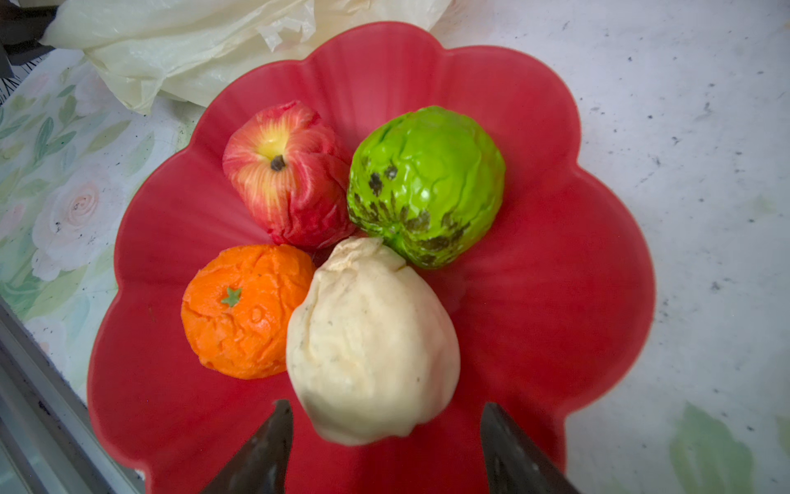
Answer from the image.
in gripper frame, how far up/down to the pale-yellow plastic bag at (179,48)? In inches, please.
For the arm to point straight at the pale-yellow plastic bag at (179,48), its up/down shift in the tool frame is 4.8 inches up.
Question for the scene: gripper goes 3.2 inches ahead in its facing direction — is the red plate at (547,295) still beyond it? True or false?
false
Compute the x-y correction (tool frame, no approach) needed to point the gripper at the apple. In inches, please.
Slide 1.7 inches to the left and 2.8 inches up.
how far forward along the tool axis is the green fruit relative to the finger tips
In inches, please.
Estimated 1.7 inches.
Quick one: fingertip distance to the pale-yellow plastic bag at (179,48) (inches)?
The gap is 9.6 inches.
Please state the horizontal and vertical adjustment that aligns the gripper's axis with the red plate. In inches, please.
That's 2.7 inches to the right and 0.9 inches up.
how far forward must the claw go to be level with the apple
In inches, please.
I'd say 2.8 inches.
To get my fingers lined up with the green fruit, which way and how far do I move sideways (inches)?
I'd say 0.6 inches to the right.
